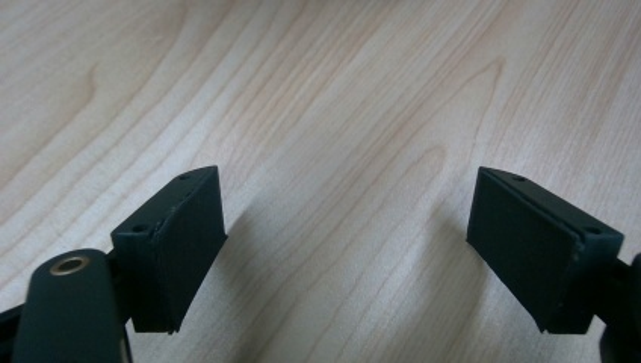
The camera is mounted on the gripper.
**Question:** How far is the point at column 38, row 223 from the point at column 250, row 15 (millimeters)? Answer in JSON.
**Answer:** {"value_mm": 112}

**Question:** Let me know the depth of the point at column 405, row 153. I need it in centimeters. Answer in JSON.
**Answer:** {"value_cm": 11.5}

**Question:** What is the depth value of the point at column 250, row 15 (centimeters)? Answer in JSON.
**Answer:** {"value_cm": 14.3}

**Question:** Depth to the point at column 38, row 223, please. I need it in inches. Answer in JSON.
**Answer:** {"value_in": 4.2}

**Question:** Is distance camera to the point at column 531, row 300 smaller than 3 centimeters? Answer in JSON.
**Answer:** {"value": false}

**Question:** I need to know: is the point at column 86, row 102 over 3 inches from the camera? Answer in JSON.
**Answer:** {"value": true}

